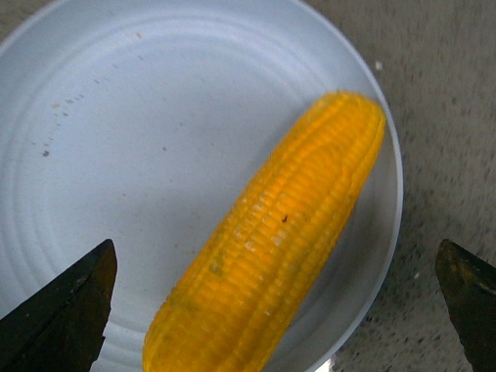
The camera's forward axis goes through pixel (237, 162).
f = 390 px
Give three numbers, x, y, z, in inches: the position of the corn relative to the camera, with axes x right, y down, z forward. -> [-0.3, 2.5, 5.9]
